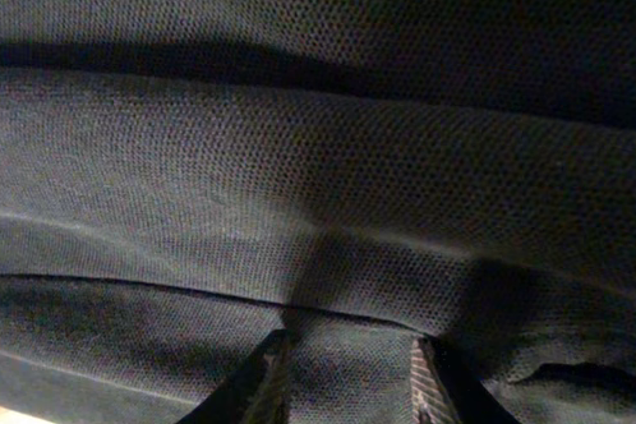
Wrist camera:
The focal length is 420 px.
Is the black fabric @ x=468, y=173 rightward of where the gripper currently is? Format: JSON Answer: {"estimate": true}
